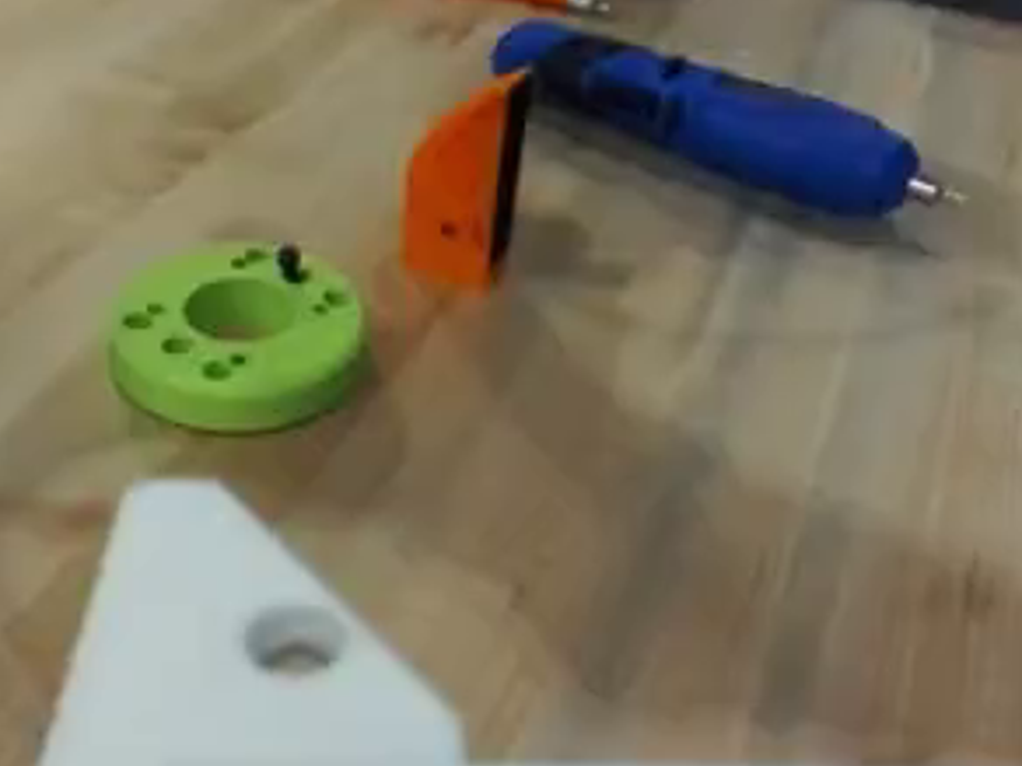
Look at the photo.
1. will need to grip the green disc near [239, 341], how wide is it
(Unit: metres) Just the number.
0.083
